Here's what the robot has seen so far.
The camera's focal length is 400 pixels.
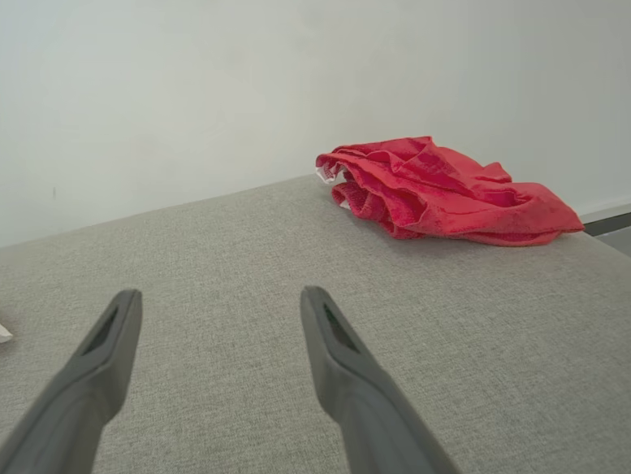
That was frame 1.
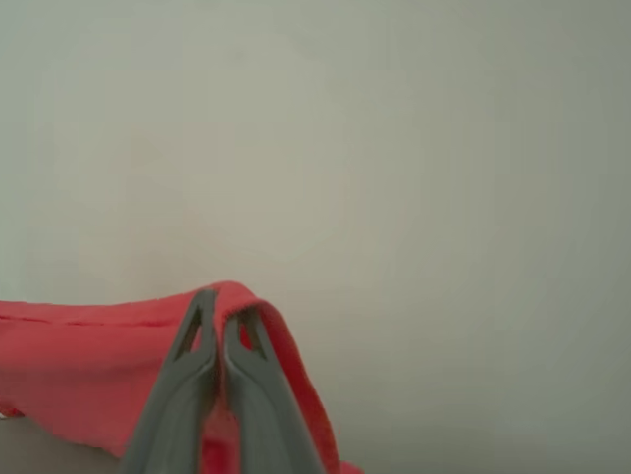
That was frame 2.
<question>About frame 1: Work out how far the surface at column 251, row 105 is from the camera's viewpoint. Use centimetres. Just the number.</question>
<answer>61.4</answer>
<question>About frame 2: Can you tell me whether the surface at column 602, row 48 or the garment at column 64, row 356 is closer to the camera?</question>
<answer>garment at column 64, row 356</answer>
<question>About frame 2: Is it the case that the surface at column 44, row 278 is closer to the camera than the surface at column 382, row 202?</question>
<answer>no</answer>
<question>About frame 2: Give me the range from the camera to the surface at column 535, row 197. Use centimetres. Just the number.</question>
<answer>36.2</answer>
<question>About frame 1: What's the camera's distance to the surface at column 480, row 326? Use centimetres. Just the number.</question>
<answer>25.1</answer>
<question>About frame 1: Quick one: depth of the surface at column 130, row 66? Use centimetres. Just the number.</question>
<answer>53.6</answer>
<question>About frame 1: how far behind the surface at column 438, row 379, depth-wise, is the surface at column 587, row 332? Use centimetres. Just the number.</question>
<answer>3.4</answer>
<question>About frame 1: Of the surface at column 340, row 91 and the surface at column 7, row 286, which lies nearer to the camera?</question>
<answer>surface at column 7, row 286</answer>
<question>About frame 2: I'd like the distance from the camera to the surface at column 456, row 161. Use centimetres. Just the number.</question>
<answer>36.6</answer>
